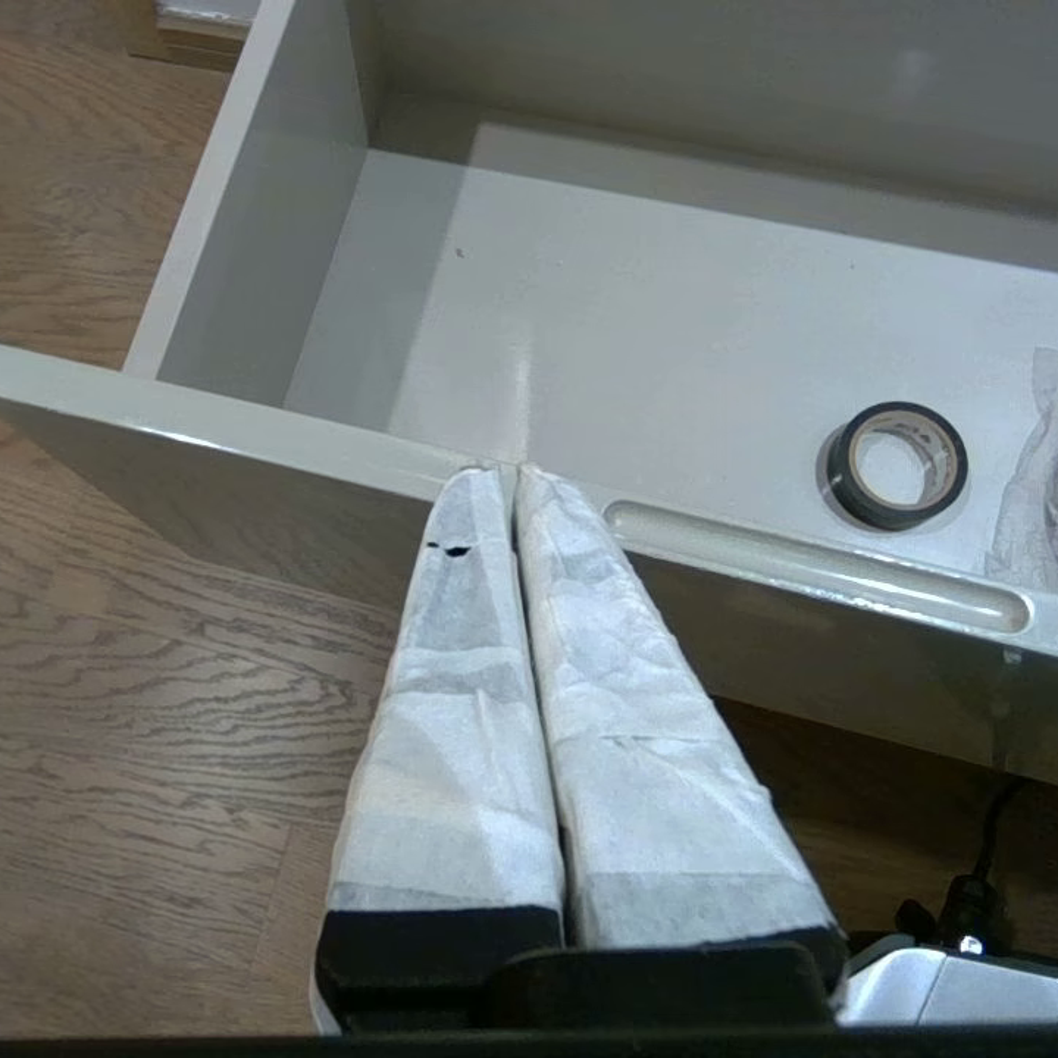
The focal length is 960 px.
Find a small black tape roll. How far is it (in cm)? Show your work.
Location: (908, 420)
Endpoints: (848, 513), (943, 419)
Span in pixels = sqrt((943 - 848)^2 + (513 - 419)^2) = 134 px
Real span: about 6.9 cm
Distance from the camera = focal length * real span / span in pixels = 960 * 6.9 / 134 = 49.4 cm
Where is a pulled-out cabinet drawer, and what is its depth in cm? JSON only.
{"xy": [497, 276], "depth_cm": 54.9}
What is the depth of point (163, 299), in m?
0.383
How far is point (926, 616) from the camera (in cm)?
27.4
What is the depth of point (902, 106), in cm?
48.1
